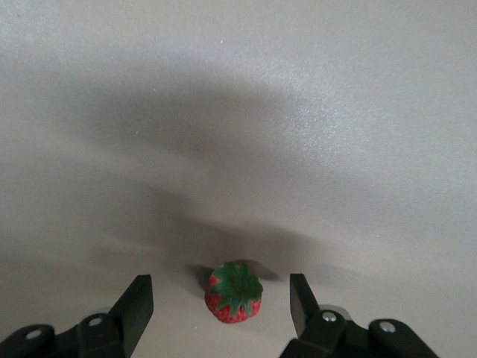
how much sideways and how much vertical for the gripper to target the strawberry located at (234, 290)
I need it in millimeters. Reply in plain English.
Slide 7 millimetres right and 1 millimetre down.
